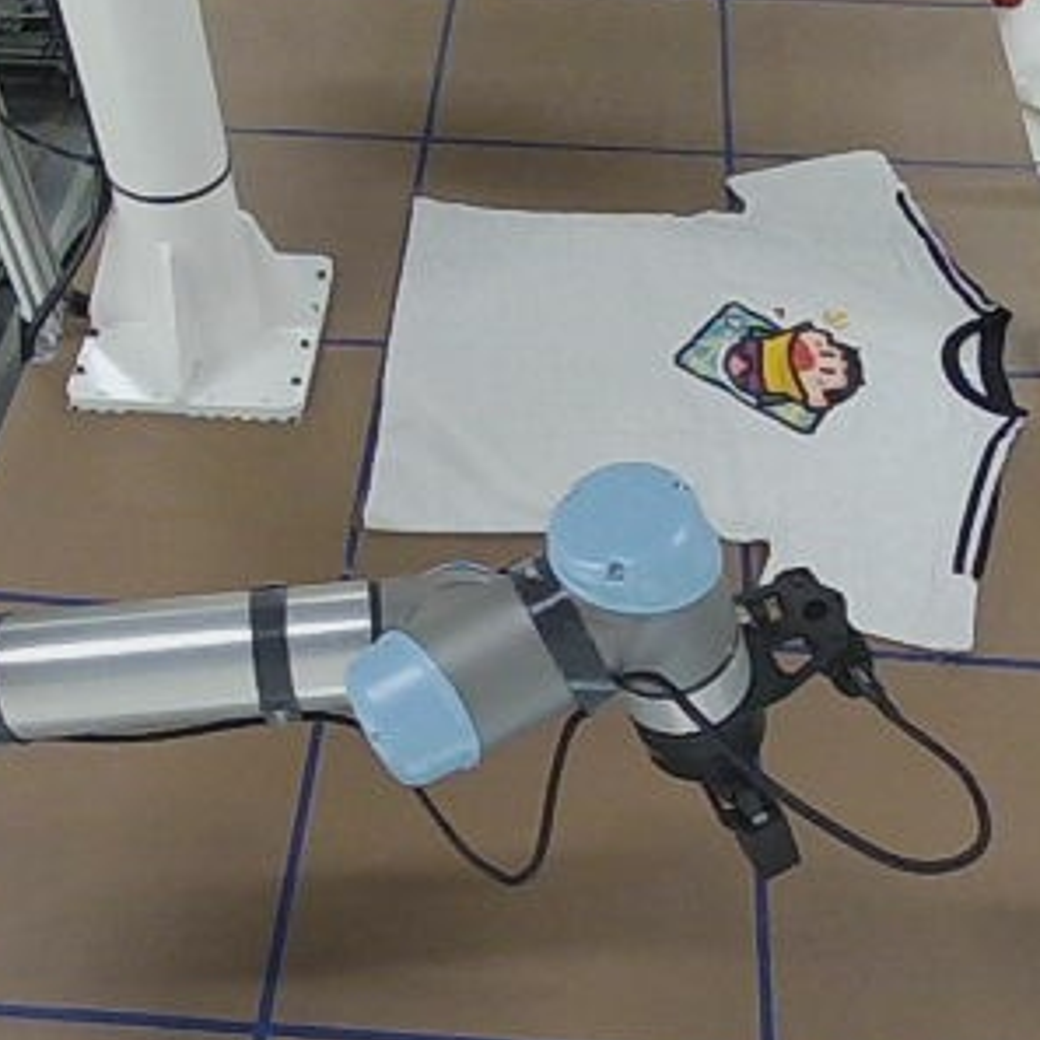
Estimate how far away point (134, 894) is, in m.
1.089
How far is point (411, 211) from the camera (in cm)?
161.5
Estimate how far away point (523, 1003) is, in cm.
103.4
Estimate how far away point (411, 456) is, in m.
1.369
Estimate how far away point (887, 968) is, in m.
1.055
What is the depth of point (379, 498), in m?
1.338
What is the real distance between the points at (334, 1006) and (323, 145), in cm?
116.9
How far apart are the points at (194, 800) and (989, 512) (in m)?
0.844
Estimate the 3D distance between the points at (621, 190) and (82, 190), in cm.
67.6
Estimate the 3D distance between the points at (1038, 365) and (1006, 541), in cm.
26.9
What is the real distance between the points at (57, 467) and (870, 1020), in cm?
97.0
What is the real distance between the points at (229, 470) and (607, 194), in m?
0.644
